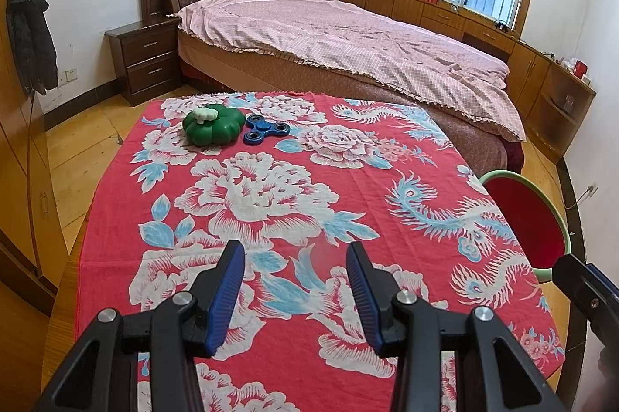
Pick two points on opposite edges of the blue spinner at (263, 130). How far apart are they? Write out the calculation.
True size ≈ 6.4 cm
Endpoints: (247, 128), (287, 135)
Size in pixels = √((287 - 247)² + (135 - 128)²) = 41 px
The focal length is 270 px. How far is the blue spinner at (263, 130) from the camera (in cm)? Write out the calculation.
Depth = focal length × true size / size in pixels = 270 × 6.4 / 41 = 42.1 cm
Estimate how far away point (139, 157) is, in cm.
33.6
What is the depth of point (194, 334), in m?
0.064
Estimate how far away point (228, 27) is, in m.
1.267
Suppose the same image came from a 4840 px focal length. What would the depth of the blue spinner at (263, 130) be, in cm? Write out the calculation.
Depth = focal length × true size / size in pixels = 4840 × 6.4 / 41 = 755.5 cm
